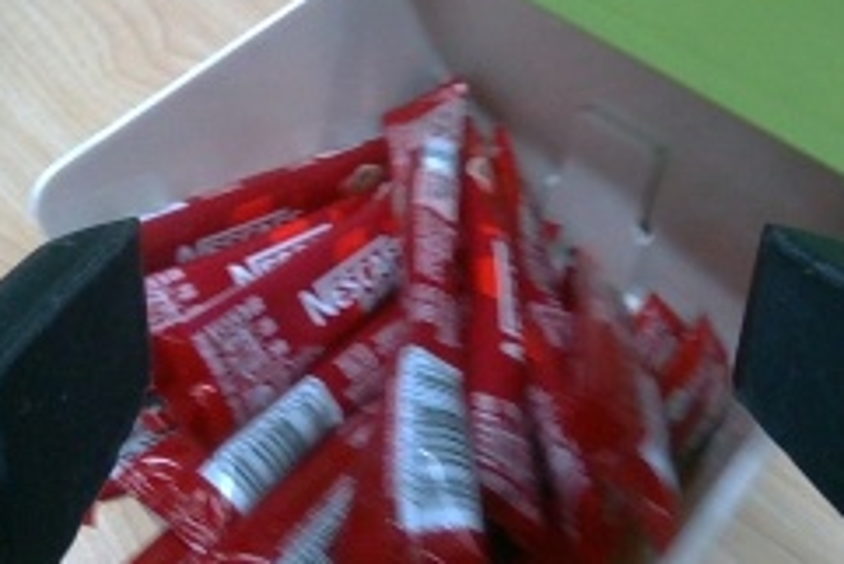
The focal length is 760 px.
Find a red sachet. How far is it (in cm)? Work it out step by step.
Location: (250, 341)
Edges: (259, 279), (320, 356)
Span in the image = sqrt((320 - 259)**2 + (356 - 279)**2) = 98 px
True span ~ 2.2 cm
Distance from the camera = focal length * true span / span in the image = 760 * 2.2 / 98 = 17.1 cm
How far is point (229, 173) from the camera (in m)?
0.195
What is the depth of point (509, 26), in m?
0.202
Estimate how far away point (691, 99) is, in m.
0.176
